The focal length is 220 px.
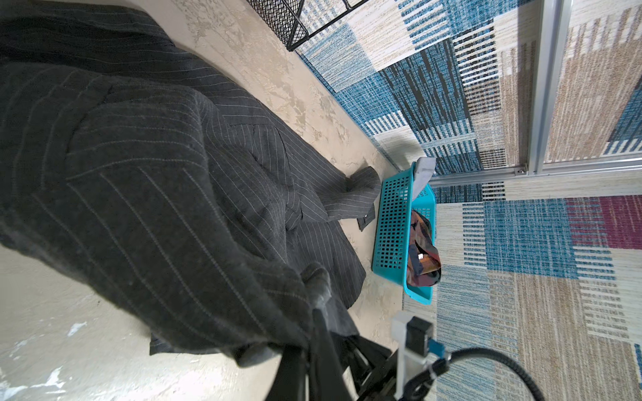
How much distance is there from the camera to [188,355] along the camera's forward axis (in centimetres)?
27.6

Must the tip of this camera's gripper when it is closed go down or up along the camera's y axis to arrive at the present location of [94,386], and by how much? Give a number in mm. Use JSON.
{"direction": "down", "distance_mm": 122}

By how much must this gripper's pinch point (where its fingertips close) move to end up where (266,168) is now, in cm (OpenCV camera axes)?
(-6.5, -8.8, 25.3)

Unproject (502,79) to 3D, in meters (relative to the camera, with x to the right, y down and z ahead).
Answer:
(0.404, -0.223, 0.465)

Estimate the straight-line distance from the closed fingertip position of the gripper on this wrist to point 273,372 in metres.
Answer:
0.350

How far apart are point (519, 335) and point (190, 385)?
32.21 inches

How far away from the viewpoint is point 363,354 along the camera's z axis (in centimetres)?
33.6

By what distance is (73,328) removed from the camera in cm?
20.6

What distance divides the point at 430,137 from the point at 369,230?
0.326 meters

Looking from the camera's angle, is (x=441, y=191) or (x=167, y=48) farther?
(x=441, y=191)

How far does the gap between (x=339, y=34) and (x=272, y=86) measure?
0.175 m

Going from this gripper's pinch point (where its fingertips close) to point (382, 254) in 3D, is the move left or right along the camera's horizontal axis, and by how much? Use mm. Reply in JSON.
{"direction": "right", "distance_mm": 204}

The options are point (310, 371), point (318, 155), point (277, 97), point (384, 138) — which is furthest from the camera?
point (384, 138)

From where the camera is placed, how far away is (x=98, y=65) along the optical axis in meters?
0.225

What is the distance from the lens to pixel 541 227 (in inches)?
25.90

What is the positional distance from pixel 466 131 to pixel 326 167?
43.9cm

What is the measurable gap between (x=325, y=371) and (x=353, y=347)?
350mm

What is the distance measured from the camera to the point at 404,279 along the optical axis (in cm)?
53.7

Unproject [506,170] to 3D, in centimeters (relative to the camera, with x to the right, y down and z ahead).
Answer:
(64.8, -7.1, 73.4)

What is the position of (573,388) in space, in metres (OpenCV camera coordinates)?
(0.630, 0.433, 0.536)

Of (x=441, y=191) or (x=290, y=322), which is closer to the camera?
(x=290, y=322)

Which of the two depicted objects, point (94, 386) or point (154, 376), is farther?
point (154, 376)

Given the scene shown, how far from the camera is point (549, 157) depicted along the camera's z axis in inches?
25.34

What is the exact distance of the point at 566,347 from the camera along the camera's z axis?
0.561 m

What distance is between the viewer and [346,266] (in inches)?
20.25

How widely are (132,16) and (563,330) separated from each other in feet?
3.403

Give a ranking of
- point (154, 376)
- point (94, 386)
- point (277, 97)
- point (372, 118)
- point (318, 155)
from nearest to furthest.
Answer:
point (94, 386)
point (154, 376)
point (277, 97)
point (318, 155)
point (372, 118)
